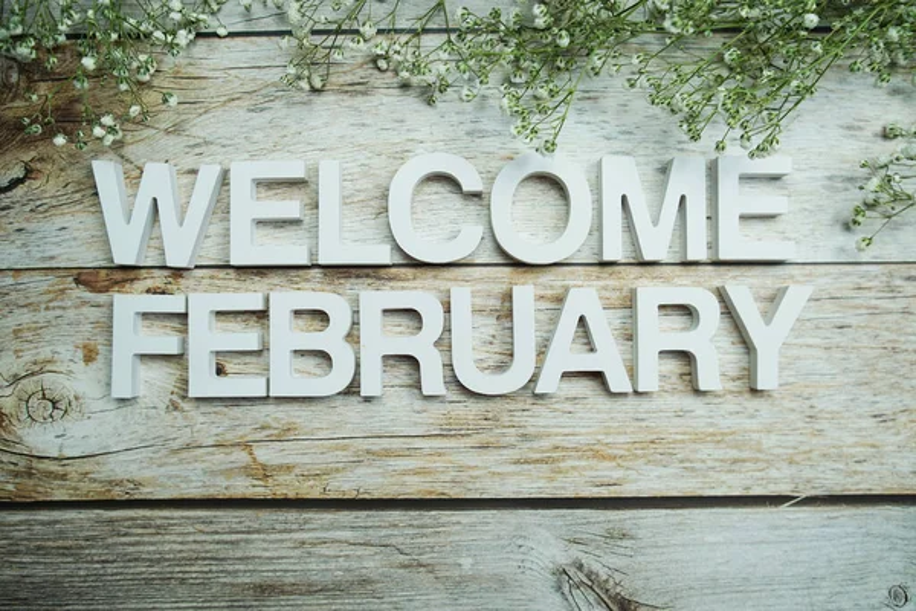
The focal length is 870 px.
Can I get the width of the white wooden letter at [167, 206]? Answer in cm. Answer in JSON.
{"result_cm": 5.1}
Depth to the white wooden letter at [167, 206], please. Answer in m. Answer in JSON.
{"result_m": 0.407}
